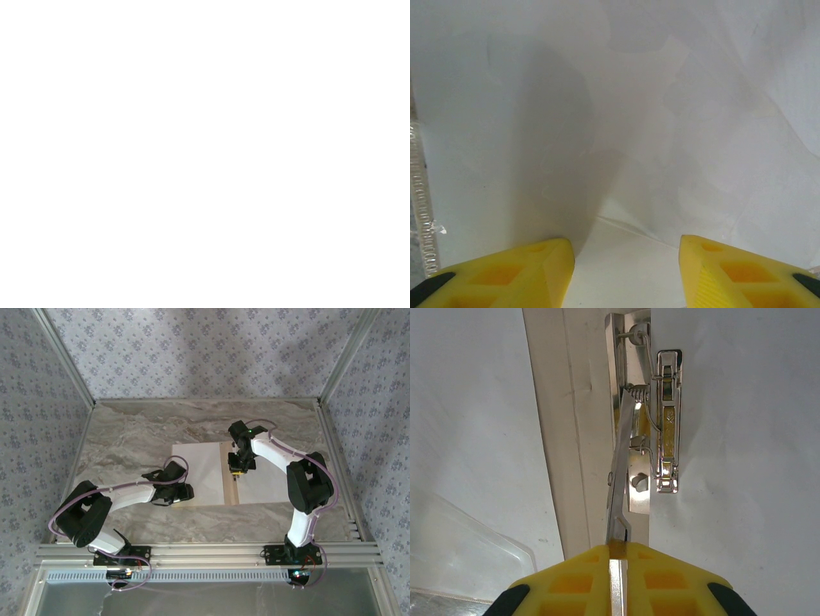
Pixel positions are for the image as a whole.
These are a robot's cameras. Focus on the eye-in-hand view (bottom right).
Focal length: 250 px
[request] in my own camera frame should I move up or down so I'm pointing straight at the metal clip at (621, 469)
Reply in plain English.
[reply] Per the wrist feed, pointing the jaws at the metal clip at (621, 469) needs a move up.
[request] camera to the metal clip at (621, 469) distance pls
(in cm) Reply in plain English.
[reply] Looking through the camera, the metal clip at (621, 469) is about 10.6 centimeters away.
